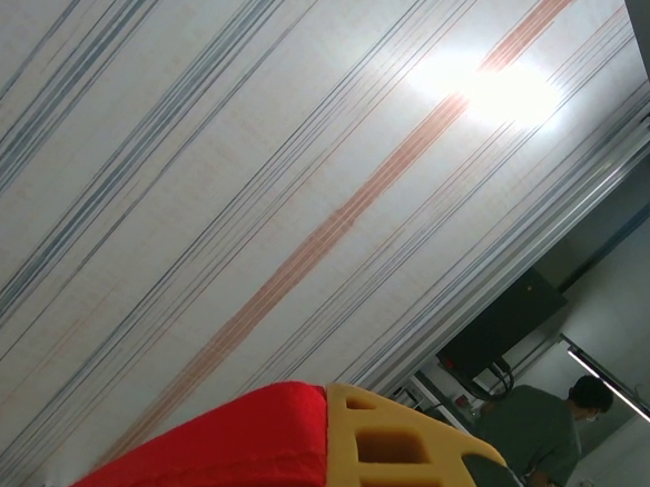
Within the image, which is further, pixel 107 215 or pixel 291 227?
pixel 291 227

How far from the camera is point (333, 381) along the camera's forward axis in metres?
0.657

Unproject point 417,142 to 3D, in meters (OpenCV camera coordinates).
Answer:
(0.109, -0.118, 0.511)

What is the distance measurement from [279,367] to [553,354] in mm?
3264

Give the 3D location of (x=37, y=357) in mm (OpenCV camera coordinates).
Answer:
(-315, 125, 465)

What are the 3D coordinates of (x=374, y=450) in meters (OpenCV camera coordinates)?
(0.008, 0.035, 0.072)

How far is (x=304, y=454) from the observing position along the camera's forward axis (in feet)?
0.207

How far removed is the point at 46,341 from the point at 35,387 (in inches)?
2.57

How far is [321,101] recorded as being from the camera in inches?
17.60

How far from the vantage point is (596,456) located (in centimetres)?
330.5

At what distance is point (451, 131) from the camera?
20.47 inches

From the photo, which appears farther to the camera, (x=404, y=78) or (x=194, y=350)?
(x=194, y=350)

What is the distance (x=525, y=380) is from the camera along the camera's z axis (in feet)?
10.697

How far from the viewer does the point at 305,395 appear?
3.10 inches

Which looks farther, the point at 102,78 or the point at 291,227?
the point at 291,227

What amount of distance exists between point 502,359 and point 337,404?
0.826 m

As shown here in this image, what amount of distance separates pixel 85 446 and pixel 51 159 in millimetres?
377

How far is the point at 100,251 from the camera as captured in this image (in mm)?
437

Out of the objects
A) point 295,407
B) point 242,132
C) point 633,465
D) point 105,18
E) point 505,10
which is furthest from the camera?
point 633,465

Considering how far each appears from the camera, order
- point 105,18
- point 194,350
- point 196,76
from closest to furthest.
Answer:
point 105,18, point 196,76, point 194,350

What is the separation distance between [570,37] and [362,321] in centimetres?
44.2

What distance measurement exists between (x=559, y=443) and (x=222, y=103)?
2.342m

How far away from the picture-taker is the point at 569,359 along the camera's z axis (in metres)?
3.209
